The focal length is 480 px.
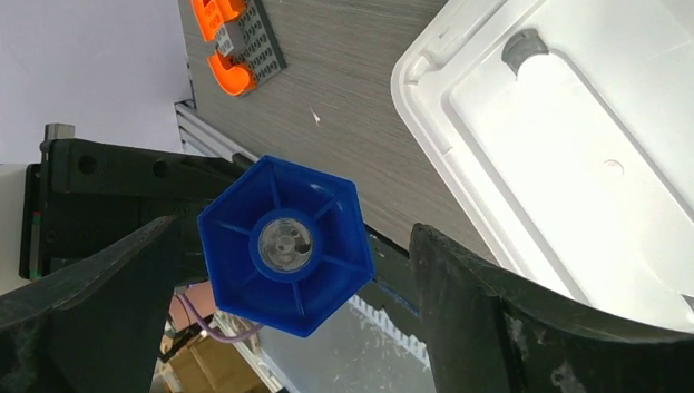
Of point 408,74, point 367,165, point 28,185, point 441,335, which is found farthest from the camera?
point 367,165

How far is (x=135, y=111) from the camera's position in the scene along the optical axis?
0.79m

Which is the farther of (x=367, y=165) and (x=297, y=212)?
(x=367, y=165)

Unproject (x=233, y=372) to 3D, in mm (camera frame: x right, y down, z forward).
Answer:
(-689, 1057, 2893)

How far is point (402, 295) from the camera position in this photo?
20.72 inches

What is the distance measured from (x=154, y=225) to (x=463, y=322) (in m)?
0.08

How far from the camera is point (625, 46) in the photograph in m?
0.27

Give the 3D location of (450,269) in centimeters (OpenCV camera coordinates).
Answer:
(2.3, 1.6, 11.0)

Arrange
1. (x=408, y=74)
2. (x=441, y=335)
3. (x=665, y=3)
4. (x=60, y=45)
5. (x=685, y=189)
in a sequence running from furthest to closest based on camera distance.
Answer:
1. (x=60, y=45)
2. (x=408, y=74)
3. (x=685, y=189)
4. (x=665, y=3)
5. (x=441, y=335)

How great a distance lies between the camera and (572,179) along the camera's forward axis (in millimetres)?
326

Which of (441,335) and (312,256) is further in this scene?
(312,256)

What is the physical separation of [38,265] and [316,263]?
4.82 inches

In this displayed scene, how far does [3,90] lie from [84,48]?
0.419ft

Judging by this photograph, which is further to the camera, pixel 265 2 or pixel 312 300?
pixel 265 2

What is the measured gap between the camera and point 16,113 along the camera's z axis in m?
0.66

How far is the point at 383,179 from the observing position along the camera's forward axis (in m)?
0.48

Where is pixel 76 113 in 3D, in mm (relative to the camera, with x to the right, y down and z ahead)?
(-431, -132, 721)

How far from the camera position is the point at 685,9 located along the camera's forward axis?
243 mm

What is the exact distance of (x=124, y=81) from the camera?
75.1 centimetres

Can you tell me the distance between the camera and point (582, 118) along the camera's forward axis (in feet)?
1.00

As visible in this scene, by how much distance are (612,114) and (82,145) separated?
0.28 m

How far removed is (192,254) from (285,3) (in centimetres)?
34.8

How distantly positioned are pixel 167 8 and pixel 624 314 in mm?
729
